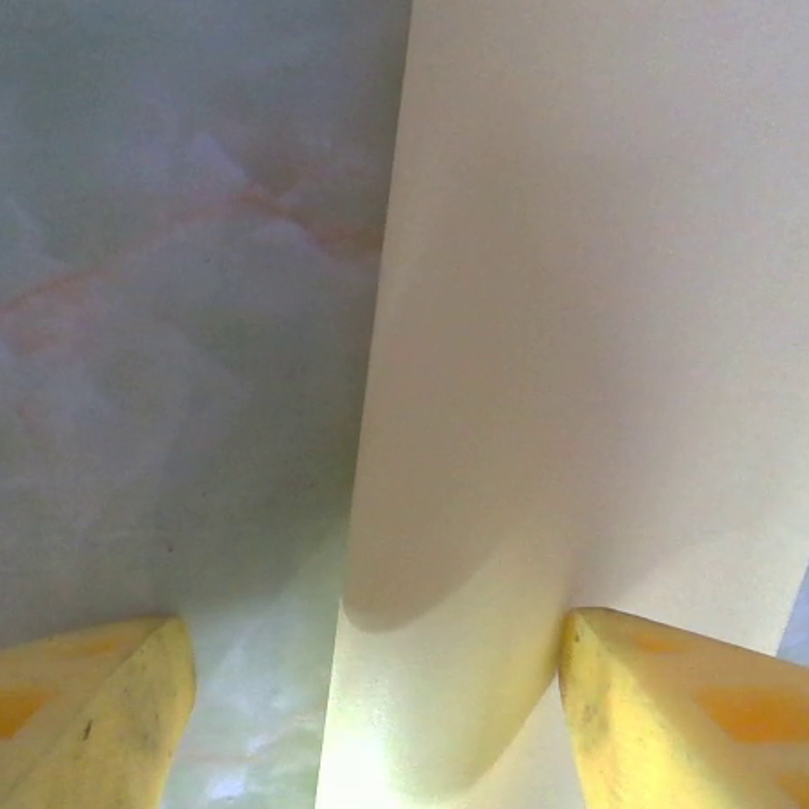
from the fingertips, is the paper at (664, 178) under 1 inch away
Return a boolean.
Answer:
False
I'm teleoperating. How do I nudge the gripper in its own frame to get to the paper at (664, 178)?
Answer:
Right: 37 mm, up: 52 mm, forward: 21 mm
